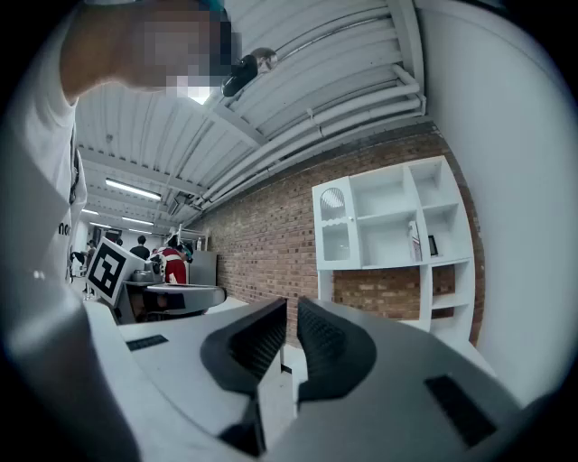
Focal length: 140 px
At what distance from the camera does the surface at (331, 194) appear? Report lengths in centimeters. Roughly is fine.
96 cm
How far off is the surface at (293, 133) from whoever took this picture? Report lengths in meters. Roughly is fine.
1.15 m
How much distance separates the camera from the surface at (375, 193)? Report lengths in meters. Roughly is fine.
1.00 m
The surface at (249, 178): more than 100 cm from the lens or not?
Yes
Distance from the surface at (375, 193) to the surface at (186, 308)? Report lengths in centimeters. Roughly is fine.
125 cm
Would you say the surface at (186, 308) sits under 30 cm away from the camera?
Yes
